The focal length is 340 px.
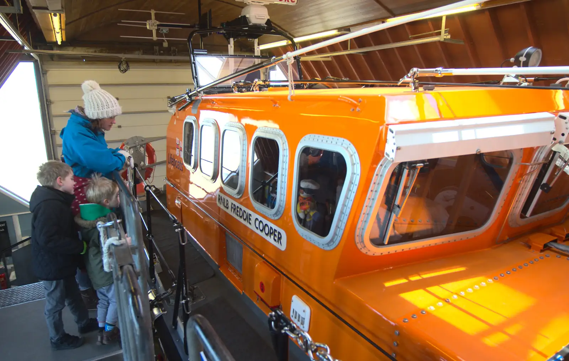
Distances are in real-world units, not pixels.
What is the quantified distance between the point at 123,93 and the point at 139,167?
207 inches

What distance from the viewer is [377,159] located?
1778 millimetres

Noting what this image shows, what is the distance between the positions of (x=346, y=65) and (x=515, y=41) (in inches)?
135

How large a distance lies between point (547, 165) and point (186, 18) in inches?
314

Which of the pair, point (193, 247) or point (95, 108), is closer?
point (95, 108)

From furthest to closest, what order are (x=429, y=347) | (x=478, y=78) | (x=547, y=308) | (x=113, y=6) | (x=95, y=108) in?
(x=113, y=6) > (x=478, y=78) > (x=95, y=108) > (x=547, y=308) > (x=429, y=347)

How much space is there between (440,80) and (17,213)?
9.68 metres

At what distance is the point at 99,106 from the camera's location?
2715 millimetres

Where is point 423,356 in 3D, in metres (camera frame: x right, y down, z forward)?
(0.63, 0.80, 1.56)

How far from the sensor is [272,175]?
2.86m

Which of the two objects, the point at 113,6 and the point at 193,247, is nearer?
the point at 193,247

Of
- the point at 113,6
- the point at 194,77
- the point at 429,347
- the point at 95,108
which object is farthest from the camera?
the point at 113,6

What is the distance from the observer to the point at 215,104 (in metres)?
3.74

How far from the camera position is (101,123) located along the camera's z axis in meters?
2.83

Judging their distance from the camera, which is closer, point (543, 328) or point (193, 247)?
point (543, 328)

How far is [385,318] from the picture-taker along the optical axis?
172 cm

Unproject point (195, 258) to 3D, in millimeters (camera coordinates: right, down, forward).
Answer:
(-1104, 964, 4234)

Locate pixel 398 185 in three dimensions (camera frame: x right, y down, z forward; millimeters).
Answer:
(638, 29, 1914)

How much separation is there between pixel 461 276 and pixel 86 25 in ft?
28.8

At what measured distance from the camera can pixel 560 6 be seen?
4156mm

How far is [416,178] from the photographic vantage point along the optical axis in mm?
2209

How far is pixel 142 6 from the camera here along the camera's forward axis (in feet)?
23.1

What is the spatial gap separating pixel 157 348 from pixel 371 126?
2.55m
